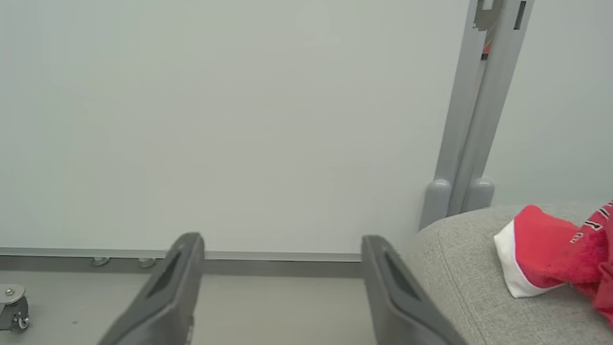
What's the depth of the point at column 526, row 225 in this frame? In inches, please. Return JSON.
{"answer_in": 12.9}

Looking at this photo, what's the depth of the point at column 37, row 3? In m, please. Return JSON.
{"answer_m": 0.529}

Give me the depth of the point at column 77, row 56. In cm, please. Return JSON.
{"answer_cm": 56.5}

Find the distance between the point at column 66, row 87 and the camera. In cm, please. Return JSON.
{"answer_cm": 58.6}

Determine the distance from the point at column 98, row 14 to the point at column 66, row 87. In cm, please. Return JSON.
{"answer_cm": 12.7}

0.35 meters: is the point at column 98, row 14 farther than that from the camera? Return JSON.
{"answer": true}

